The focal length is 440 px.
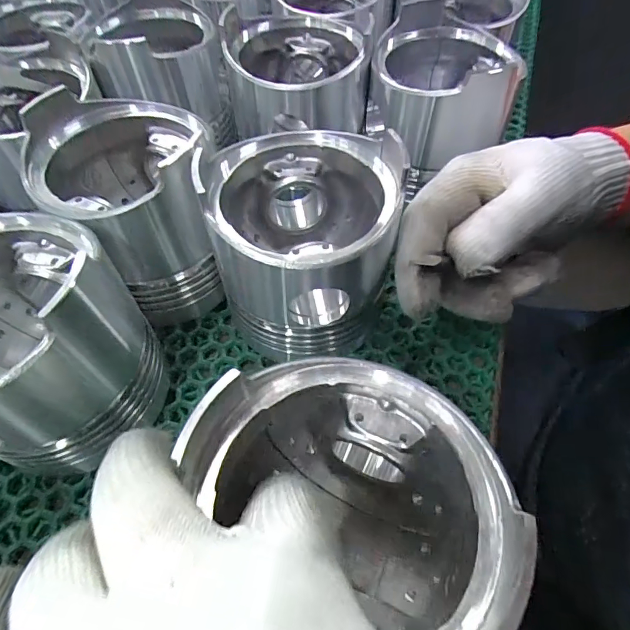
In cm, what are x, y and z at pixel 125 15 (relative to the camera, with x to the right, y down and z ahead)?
(-12.1, -19.1, 27.8)

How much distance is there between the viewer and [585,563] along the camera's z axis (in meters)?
0.265

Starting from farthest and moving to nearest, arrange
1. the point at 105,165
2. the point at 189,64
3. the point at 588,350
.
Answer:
the point at 588,350, the point at 189,64, the point at 105,165

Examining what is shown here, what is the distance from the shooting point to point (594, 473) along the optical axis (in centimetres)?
28.6

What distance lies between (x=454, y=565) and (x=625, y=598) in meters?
0.179

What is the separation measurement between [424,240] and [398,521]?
4.40 inches

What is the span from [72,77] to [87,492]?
8.79 inches

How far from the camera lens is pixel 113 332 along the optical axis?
0.188 metres

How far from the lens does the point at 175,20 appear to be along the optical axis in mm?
280

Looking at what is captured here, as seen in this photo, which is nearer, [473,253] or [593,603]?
[473,253]

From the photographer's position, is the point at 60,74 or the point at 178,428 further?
the point at 60,74

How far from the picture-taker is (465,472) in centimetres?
12.2

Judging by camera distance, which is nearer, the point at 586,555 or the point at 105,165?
the point at 105,165

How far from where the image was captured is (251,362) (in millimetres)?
234

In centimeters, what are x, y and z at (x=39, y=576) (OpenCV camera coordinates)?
(-6.1, 5.8, 9.6)

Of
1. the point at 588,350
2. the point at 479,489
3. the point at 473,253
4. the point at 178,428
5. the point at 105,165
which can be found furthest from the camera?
the point at 588,350

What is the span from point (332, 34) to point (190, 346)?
0.209 meters

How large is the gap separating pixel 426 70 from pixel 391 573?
283 mm

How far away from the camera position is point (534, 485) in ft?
1.108

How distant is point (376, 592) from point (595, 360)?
303mm

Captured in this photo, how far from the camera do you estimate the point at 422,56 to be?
0.274 metres

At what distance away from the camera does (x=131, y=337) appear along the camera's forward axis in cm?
19.7

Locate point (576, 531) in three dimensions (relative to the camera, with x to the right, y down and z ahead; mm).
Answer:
(166, 138, 276)
